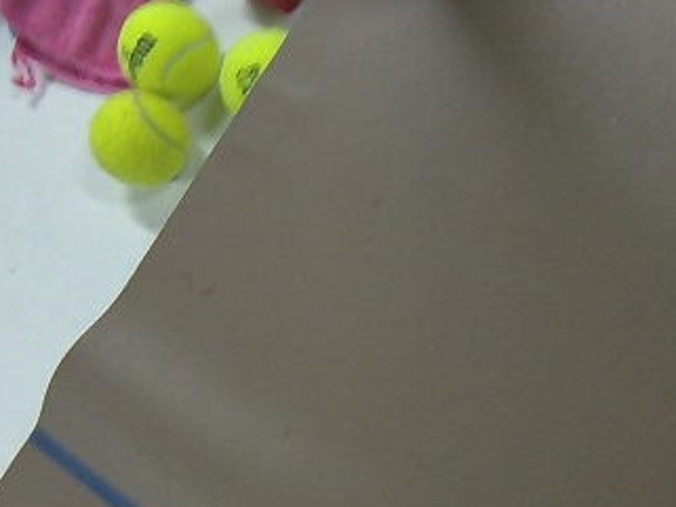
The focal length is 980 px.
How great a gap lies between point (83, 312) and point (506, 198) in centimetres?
33.5

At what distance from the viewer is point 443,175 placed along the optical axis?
0.502m

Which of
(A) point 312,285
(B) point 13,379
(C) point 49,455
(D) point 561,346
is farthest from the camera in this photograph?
(B) point 13,379

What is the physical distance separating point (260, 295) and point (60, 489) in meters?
0.151

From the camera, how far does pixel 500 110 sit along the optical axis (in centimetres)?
50.1

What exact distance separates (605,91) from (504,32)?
0.067m

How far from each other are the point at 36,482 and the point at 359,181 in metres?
0.239

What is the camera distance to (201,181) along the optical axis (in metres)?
0.566

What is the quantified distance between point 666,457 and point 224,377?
230mm

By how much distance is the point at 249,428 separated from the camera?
0.501 meters

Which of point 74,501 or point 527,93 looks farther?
point 74,501

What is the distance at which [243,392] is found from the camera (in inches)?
20.06

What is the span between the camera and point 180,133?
2.257 ft

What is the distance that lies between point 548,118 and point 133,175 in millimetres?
315

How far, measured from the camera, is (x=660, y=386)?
0.420 meters

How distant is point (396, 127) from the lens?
524mm

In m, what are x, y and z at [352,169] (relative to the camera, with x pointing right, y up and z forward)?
(0.008, 0.044, 0.526)

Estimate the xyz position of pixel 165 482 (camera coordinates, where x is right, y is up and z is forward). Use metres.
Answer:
(-0.089, -0.119, 0.511)

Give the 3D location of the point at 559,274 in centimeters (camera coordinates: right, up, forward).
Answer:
(10.4, -0.9, 45.8)

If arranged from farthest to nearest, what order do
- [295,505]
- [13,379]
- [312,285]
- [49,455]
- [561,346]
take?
[13,379], [49,455], [312,285], [295,505], [561,346]

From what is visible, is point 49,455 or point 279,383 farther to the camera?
point 49,455

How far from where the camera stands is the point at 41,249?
72.7 cm

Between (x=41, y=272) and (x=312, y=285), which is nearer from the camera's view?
(x=312, y=285)
